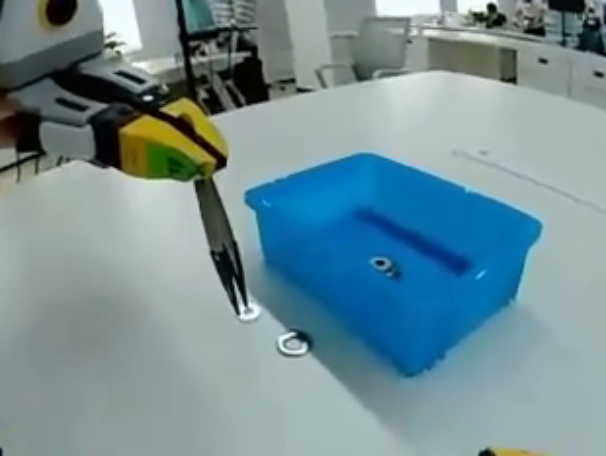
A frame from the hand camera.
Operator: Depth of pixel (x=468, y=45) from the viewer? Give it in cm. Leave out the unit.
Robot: 296.2
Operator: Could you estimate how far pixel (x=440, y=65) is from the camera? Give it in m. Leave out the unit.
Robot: 2.937
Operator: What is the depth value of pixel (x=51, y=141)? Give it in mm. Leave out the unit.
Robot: 185
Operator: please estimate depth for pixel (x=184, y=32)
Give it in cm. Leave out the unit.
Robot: 170.9
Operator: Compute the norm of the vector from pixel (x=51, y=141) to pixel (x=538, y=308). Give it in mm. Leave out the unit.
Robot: 304
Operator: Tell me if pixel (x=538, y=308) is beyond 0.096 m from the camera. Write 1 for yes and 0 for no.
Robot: 1
